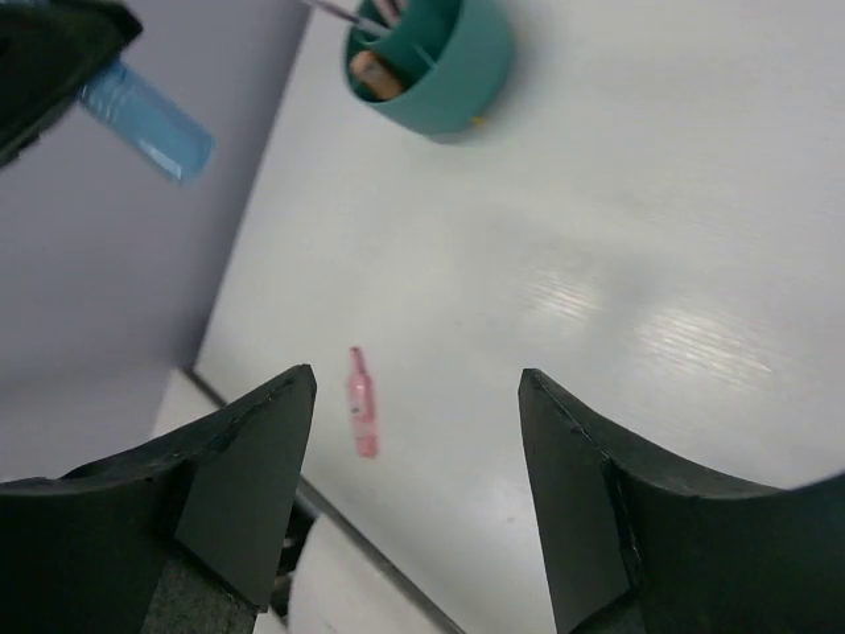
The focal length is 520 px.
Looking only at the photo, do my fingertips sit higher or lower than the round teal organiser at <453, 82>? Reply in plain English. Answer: In the photo, the fingertips appear lower than the round teal organiser at <453, 82>.
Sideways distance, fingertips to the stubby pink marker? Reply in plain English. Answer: Something like 2.9 inches to the left.
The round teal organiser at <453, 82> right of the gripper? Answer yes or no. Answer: Yes.
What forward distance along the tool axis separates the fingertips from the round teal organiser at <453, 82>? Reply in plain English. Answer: 14.1 inches in the pointing direction.
